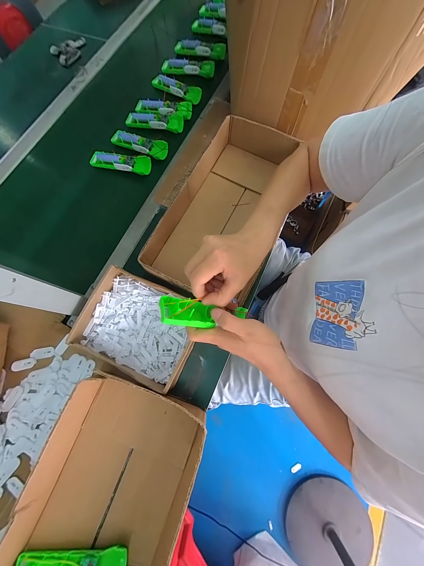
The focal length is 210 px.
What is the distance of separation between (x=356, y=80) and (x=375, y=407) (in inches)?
23.03

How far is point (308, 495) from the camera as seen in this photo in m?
0.934

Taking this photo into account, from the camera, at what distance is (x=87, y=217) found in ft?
2.518

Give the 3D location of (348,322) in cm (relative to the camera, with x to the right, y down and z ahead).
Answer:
(15.8, 4.6, 24.2)

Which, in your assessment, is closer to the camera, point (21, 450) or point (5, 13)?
point (21, 450)

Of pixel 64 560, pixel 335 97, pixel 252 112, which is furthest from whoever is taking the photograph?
pixel 252 112

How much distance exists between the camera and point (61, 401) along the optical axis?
0.393 m

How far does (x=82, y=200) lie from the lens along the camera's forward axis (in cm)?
72.2

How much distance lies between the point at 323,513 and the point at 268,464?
0.273m

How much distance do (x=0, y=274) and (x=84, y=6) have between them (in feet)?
3.383

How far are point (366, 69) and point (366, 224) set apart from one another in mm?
392

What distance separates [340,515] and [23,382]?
1314 millimetres

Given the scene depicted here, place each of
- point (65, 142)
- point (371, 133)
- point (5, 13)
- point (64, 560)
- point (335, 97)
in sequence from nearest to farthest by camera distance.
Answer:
point (371, 133)
point (64, 560)
point (335, 97)
point (65, 142)
point (5, 13)

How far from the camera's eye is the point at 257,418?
3.488 feet

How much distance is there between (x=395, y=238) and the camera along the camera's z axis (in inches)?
8.59

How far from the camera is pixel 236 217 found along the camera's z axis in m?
0.505

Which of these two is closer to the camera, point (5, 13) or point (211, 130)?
point (211, 130)

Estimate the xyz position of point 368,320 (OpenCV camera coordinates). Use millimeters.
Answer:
(167, 40, 224)

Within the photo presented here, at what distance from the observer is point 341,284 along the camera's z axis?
268 mm

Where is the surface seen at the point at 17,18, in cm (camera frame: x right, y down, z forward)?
(-93.3, -126.6, 100.4)

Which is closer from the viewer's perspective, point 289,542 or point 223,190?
point 223,190

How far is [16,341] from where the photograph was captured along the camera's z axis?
0.430m

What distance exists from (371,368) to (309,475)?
1.092 metres
